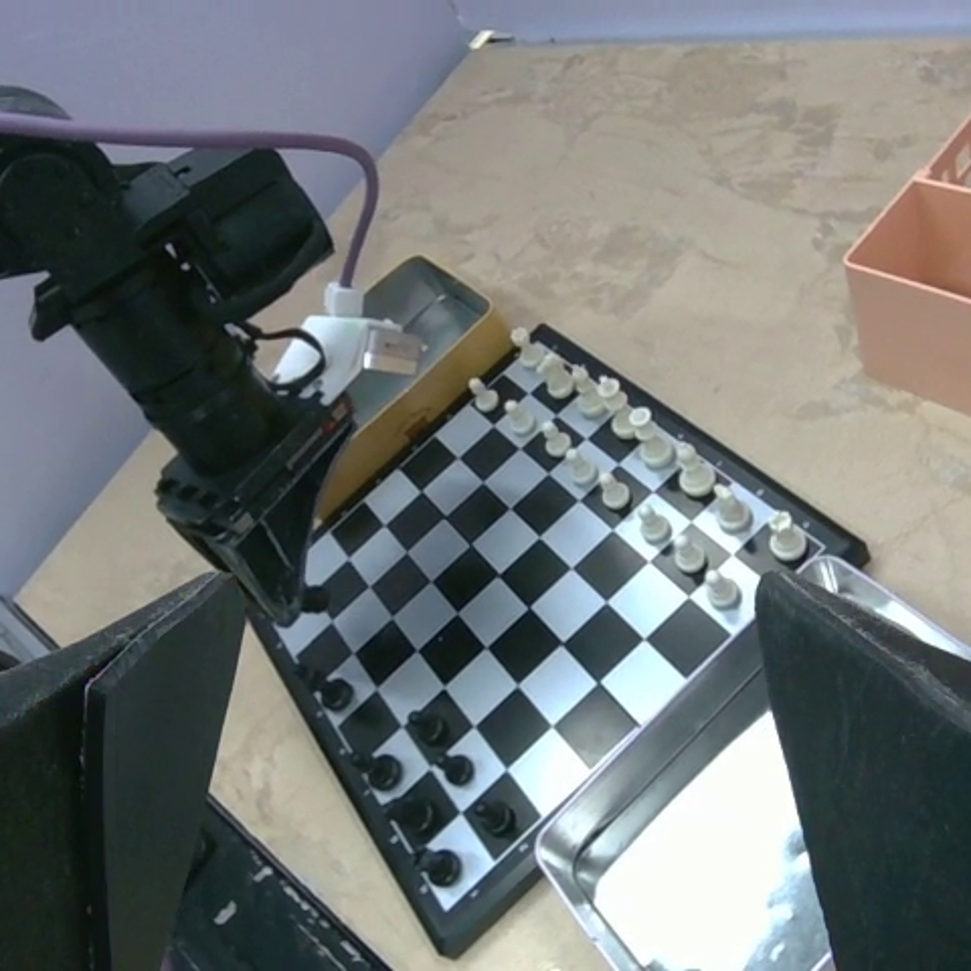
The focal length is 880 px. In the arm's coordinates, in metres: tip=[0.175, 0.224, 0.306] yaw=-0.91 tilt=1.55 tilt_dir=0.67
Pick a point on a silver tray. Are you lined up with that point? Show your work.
Silver tray: at (670, 848)
Going straight down, the gripper lands at: (796, 921)
Gap right in the image ≈ -0.051 m
Gap up in the image ≈ 0.037 m
Image right, in the arm's axes = (cos(yaw), sin(yaw)) = (cos(-0.91), sin(-0.91)) = (0.614, -0.790)
Image up, in the arm's axes = (-sin(yaw), cos(yaw)) = (0.790, 0.614)
Move = gap right × image right + gap up × image up = -0.051 × (0.614, -0.790) + 0.037 × (0.790, 0.614) = (-0.002, 0.063) m
Goal = tip + move = (0.175, 0.224) + (-0.002, 0.063) = (0.173, 0.287) m
Distance to move = √((-0.002)² + 0.063²) = 0.063 m
Lined up (within 0.02 m)? 0.063 ≥ 0.02, so no
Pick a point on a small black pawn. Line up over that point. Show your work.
Small black pawn: at (492, 814)
Going straight down, the gripper lands at: (796, 921)
Gap right in the image ≈ -0.130 m
Gap up in the image ≈ 0.057 m
Image right, in the arm's axes = (cos(yaw), sin(yaw)) = (cos(-0.91), sin(-0.91)) = (0.614, -0.790)
Image up, in the arm's axes = (-sin(yaw), cos(yaw)) = (0.790, 0.614)
Move = gap right × image right + gap up × image up = -0.130 × (0.614, -0.790) + 0.057 × (0.790, 0.614) = (-0.035, 0.138) m
Goal = tip + move = (0.175, 0.224) + (-0.035, 0.138) = (0.140, 0.362) m
Distance to move = √((-0.035)² + 0.138²) = 0.142 m
Lined up already (within 0.02 m)? 0.142 ≥ 0.02, so no
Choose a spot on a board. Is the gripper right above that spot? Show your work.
Board: at (516, 626)
Going straight down, the gripper lands at: (796, 921)
Gap right in the image ≈ -0.119 m
Gap up in the image ≈ 0.161 m
Image right, in the arm's axes = (cos(yaw), sin(yaw)) = (cos(-0.91), sin(-0.91)) = (0.614, -0.790)
Image up, in the arm's axes = (-sin(yaw), cos(yaw)) = (0.790, 0.614)
Move = gap right × image right + gap up × image up = -0.119 × (0.614, -0.790) + 0.161 × (0.790, 0.614) = (0.054, 0.193) m
Goal = tip + move = (0.175, 0.224) + (0.054, 0.193) = (0.229, 0.417) m
Distance to move = √(0.054² + 0.193²) = 0.200 m
Lined up (within 0.02 m)? 0.200 ≥ 0.02, so no
